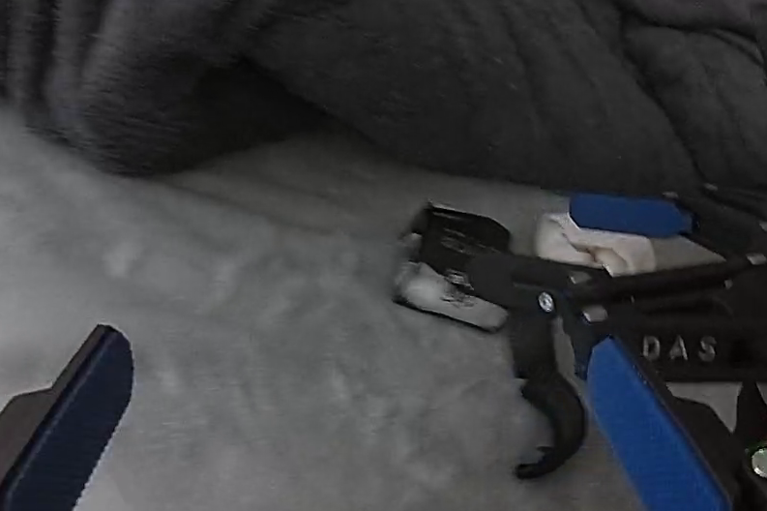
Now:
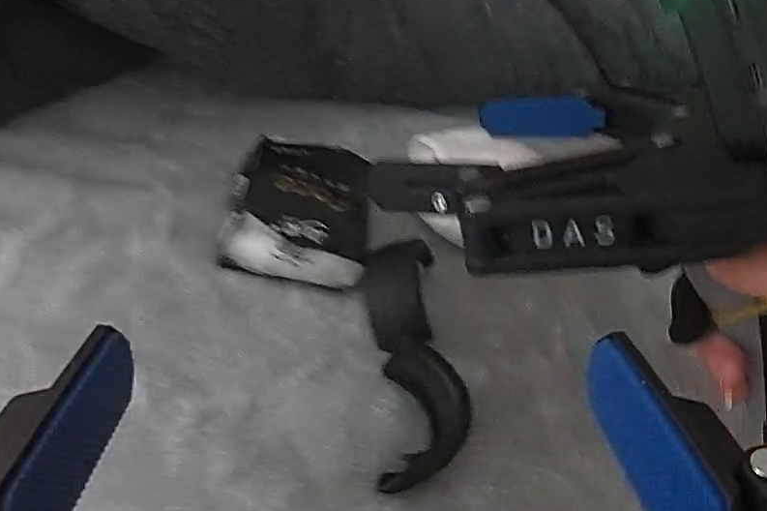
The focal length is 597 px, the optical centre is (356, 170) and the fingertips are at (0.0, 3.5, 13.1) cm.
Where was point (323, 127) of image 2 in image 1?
[468, 198]
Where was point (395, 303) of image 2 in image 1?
[532, 341]
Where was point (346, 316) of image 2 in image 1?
[493, 350]
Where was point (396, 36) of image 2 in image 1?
[535, 128]
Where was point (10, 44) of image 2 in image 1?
[216, 99]
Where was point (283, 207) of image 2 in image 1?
[448, 261]
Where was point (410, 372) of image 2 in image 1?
[541, 393]
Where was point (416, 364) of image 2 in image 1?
[547, 387]
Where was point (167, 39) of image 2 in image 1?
[357, 114]
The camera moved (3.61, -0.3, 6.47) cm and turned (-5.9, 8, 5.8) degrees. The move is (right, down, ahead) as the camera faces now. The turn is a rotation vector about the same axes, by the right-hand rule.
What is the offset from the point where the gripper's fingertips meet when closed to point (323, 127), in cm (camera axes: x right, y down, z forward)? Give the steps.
Match in image 1: (468, 198)
Lens distortion: small
With the camera's turn undone = (468, 198) rotated by (5.9, -8, -5.8) degrees = (383, 129)
Shift in x = 383 − 323 = 60 px
Pixels from centre = 383 − 356 = 27 px
Depth = (focal length × move right − pixels from centre × move ahead) ÷ shift = (597 × 3.61 − 27 × 6.47) ÷ 60 = (2155.17 − 174.69) ÷ 60 = 1980.48 ÷ 60 = 33.0 cm
Right of the camera = (x − centre x) × depth ÷ focal length = (323 − 356) × 33.0 ÷ 597 = -1.8 cm
Down from the camera = (y − centre y) × depth ÷ focal length = (127 − 170) × 33.0 ÷ 597 = -2.4 cm
Offset = (right, down, depth) − fingertips = (-1.8, -2.4, 33.0) − (0.0, 3.5, 13.1) = (-1.8, -5.9, 19.9) cm
Is that point where the fingertips would close? no
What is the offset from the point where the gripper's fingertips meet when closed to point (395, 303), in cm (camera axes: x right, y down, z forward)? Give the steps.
Match in image 1: (532, 341)
Lens distortion: too large to triangulate
Estimated depth ≈ 20.3 cm
Right of the camera = (x − centre x) × depth ÷ focal length = (395 − 356) × 20.3 ÷ 597 = 1.3 cm
Down from the camera = (y − centre y) × depth ÷ focal length = (303 − 170) × 20.3 ÷ 597 = 4.5 cm
Offset = (right, down, depth) − fingertips = (1.3, 4.5, 20.3) − (0.0, 3.5, 13.1) = (1.3, 1.0, 7.2) cm
Is that point where the fingertips would close? no
